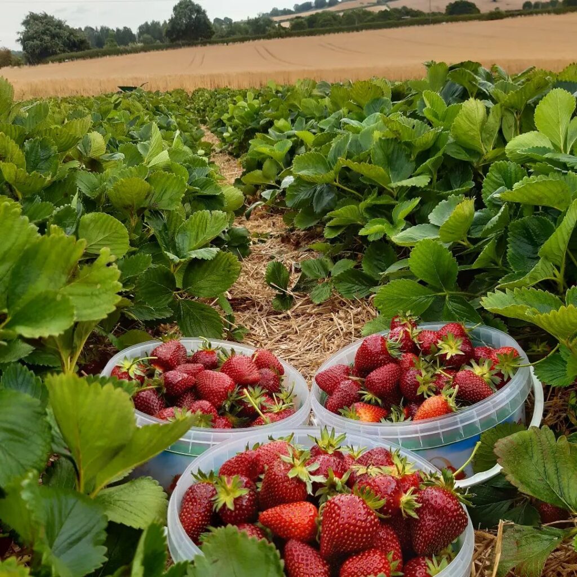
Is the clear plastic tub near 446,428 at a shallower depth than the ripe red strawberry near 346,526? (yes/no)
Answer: No
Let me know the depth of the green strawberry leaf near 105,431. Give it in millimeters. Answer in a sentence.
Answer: The green strawberry leaf near 105,431 appears at a camera distance of 492 millimeters.
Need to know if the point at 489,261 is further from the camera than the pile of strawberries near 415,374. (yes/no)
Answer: Yes
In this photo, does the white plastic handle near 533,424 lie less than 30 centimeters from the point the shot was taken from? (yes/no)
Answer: No
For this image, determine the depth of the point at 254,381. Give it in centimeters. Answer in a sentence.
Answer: Seen from the camera, the point at 254,381 lies at a depth of 80.8 centimeters.
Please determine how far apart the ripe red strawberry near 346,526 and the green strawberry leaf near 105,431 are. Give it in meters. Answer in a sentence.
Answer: The ripe red strawberry near 346,526 and the green strawberry leaf near 105,431 are 0.188 meters apart.
